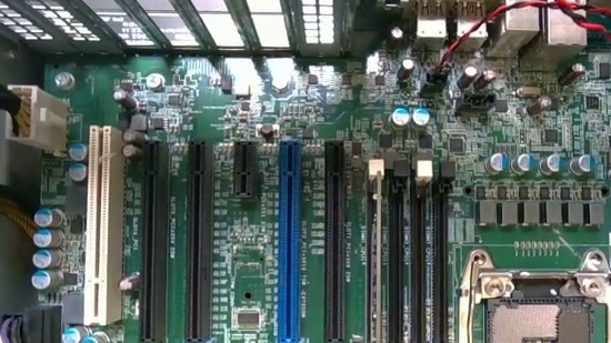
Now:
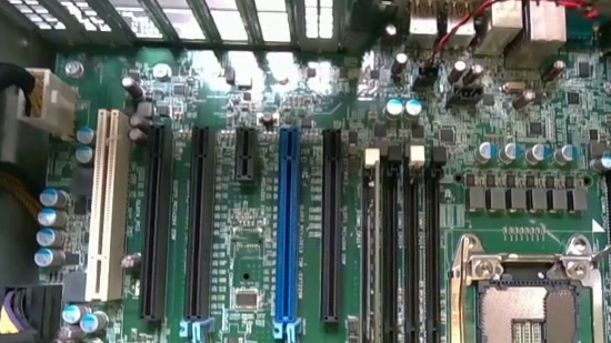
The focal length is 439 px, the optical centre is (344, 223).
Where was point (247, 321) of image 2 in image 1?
[249, 341]
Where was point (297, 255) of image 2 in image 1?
[299, 273]
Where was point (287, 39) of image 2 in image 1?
[285, 44]
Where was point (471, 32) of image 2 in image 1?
[483, 35]
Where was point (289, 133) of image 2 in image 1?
[289, 147]
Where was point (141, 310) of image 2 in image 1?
[141, 332]
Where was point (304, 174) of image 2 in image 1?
[306, 189]
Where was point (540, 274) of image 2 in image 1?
[553, 291]
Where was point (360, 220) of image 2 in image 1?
[365, 236]
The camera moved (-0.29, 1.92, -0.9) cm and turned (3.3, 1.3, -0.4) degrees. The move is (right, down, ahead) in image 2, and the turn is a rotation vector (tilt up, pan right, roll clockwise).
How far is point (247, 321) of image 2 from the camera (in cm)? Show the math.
In image 1: (249, 341)
Lens distortion: small
With the camera's turn undone = (249, 341) rotated by (-3.3, -1.3, 0.4) degrees = (236, 369)
Shift in y = 369 - 321 = 48 px
Pixels from centre = 369 - 223 = 146 px
Depth = (focal length * move down - pixels from centre * move ahead) / shift = (439 * 1.92 - 146 * (-0.9)) / 48 = (842.88 - (-131.4)) / 48 = 974.28 / 48 = 20.3 cm
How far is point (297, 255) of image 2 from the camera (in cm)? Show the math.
In image 1: (299, 273)
Lens distortion: small
With the camera's turn undone = (299, 273) rotated by (-3.3, -1.3, 0.4) degrees = (288, 299)
Shift in y = 299 - 255 = 44 px
Pixels from centre = 299 - 223 = 76 px
Depth = (focal length * move down - pixels from centre * move ahead) / shift = (439 * 1.92 - 76 * (-0.9)) / 44 = (842.88 - (-68.4)) / 44 = 911.28 / 44 = 20.7 cm
